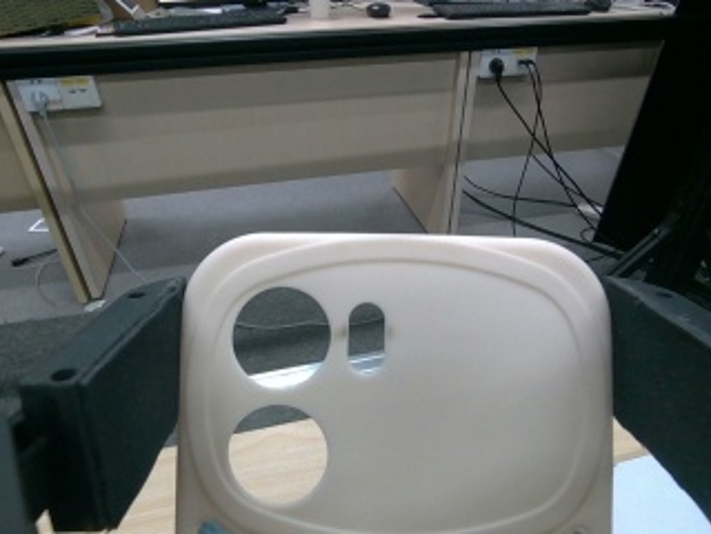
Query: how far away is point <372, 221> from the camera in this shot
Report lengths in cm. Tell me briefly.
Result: In this image, the depth of point <372, 221> is roughly 189.9 centimetres.
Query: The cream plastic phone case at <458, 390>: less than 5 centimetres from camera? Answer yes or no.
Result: No.
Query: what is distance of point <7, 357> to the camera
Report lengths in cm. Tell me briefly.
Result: From the lens, point <7, 357> is about 132.1 centimetres away.
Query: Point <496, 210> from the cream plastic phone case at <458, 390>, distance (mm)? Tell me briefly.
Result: The straight-line distance between point <496, 210> and the cream plastic phone case at <458, 390> is 1881 millimetres.
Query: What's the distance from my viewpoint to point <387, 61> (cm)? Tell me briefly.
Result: The estimated depth of point <387, 61> from the camera is 132.3 centimetres.
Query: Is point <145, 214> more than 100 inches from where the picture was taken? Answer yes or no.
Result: No.
